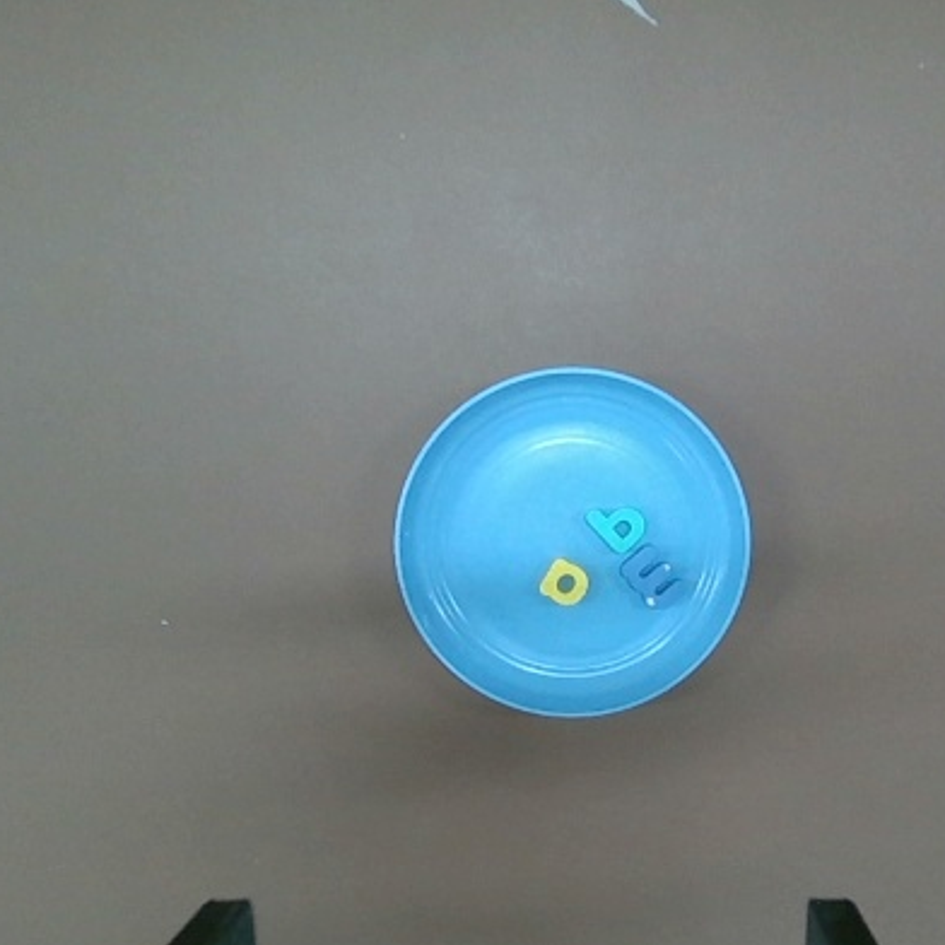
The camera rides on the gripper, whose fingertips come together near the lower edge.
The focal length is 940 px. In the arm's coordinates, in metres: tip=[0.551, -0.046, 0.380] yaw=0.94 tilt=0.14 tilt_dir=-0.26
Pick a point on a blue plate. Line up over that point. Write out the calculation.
Blue plate: at (572, 533)
Where the gripper would land: (540, 531)
Gap right in the picture ≈ 0.019 m
Gap up in the picture ≈ -0.002 m
Picture right, in the arm's axes = (cos(yaw), sin(yaw)) = (cos(0.94), sin(0.94)) = (0.590, 0.808)
Picture up, in the arm's axes = (-sin(yaw), cos(yaw)) = (-0.808, 0.590)
Move = gap right · picture right + gap up · picture up = 0.019 · (0.590, 0.808) + (-0.002) · (-0.808, 0.590) = (0.013, 0.014) m
New position = tip + move = (0.551, -0.046) + (0.013, 0.014) = (0.564, -0.032) m
Distance to move = √(0.013² + 0.014²) = 0.019 m
Lined up already (within 0.02 m)? 0.019 < 0.02, so yes
